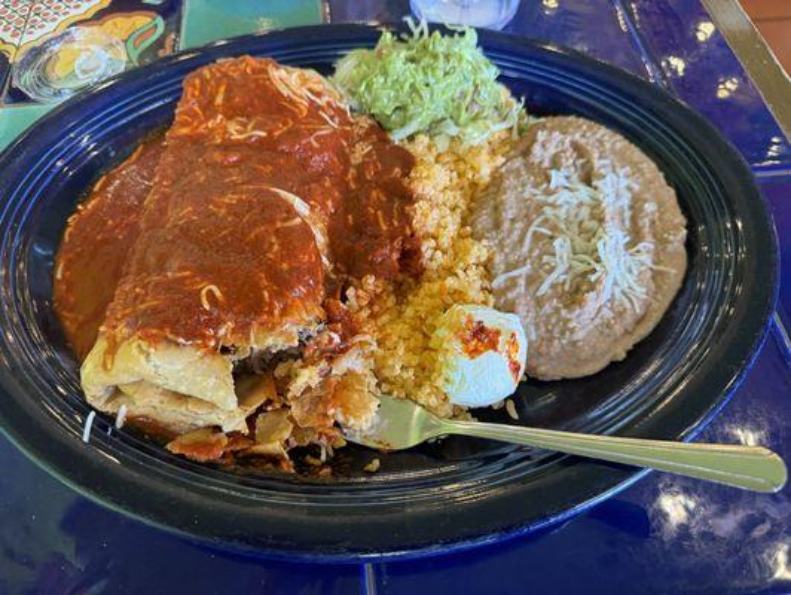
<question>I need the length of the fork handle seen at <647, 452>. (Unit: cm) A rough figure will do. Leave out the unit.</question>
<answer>12</answer>
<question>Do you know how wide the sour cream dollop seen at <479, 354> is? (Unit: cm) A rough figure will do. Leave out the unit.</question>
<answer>3</answer>
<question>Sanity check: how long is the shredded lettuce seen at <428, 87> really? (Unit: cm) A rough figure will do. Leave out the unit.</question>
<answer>9</answer>
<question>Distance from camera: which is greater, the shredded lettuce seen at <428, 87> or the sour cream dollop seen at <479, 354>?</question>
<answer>shredded lettuce</answer>
